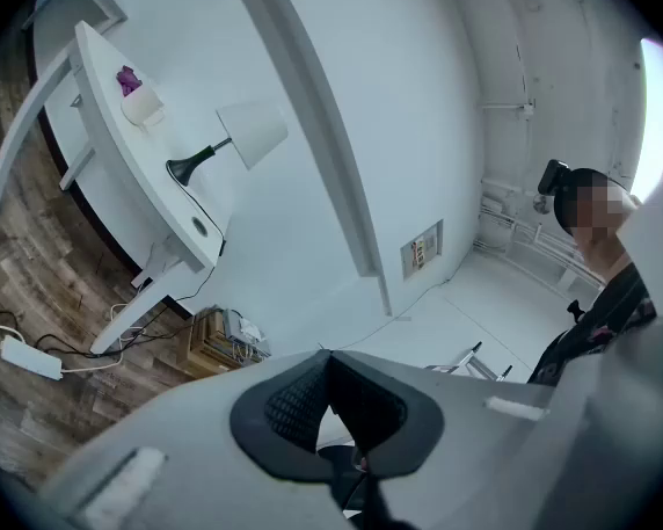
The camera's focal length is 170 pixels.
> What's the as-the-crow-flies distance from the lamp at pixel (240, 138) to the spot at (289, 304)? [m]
1.110 m
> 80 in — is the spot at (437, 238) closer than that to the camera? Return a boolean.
True
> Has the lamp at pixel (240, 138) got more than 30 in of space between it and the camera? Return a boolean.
False
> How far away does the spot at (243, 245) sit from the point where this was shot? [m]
0.949 m
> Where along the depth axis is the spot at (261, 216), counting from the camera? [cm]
91.7 cm
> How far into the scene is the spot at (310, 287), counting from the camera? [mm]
1294 mm
